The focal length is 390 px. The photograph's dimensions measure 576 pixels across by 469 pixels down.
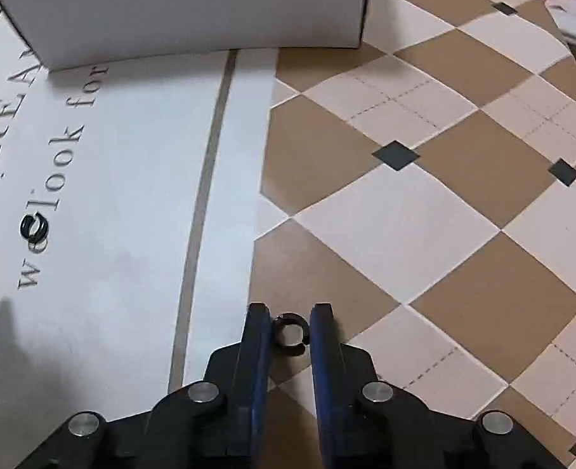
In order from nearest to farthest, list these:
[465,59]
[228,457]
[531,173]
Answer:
[228,457], [531,173], [465,59]

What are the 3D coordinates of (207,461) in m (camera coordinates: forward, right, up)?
(0.067, -0.016, -0.045)

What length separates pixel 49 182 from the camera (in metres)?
0.158

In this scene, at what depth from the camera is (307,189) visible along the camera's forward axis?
15.0 centimetres

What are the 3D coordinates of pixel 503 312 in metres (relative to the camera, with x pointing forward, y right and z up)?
(0.129, 0.080, -0.030)

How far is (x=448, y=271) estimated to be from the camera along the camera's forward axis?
0.445ft

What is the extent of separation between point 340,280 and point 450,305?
42 mm

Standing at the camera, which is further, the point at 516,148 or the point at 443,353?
the point at 516,148

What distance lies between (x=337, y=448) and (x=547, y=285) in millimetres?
114

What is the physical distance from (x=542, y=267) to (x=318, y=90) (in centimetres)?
12.3

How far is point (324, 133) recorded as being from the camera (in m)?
0.159

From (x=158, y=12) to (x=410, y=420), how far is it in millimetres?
185

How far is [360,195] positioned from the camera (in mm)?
148

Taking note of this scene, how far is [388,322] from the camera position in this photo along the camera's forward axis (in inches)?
5.14

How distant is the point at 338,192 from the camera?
0.149 metres

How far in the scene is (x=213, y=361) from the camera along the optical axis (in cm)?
9.6

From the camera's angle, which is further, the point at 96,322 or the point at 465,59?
the point at 465,59

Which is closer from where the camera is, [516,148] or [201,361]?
[201,361]

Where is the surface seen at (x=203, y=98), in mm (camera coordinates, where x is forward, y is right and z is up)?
(169, -39, 62)

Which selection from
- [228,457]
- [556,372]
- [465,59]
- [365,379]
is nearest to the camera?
[228,457]

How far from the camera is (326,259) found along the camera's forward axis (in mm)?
140

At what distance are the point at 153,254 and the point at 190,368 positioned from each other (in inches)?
1.78

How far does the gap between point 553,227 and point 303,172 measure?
0.360 ft
